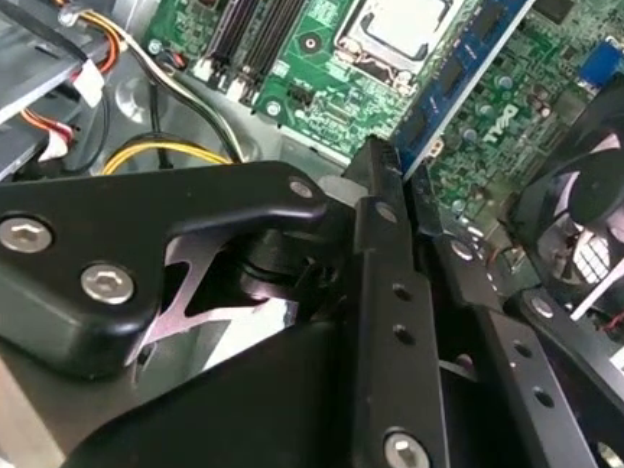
Prompt: Depth reading at the ram near (491, 19)?
[A] 155 millimeters [B] 91 millimeters
Response: A

Prompt: Is the black fan near (621, 207) less than 100 millimeters from the camera?
[A] Yes [B] No
Response: B

Prompt: How much distance separates the camera from the processor socket near (405, 12)?
[A] 496 millimeters [B] 297 millimeters
Response: B

